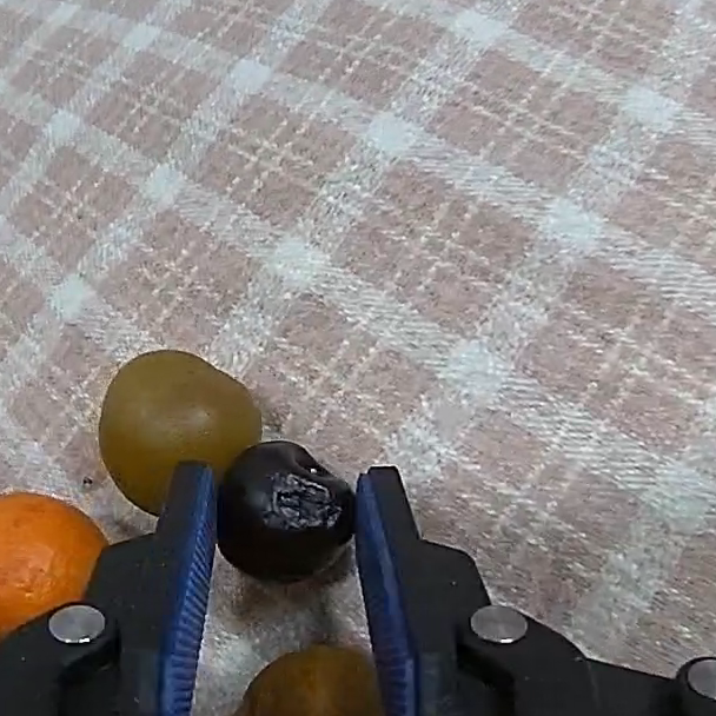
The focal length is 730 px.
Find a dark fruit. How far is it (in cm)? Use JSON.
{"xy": [286, 514], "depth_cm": 12.3}
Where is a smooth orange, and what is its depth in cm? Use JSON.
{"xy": [12, 561], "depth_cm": 11.9}
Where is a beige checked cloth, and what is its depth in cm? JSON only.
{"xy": [698, 322], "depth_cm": 12.7}
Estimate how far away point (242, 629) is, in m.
0.136
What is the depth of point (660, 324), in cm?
13.0
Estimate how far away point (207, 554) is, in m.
0.108
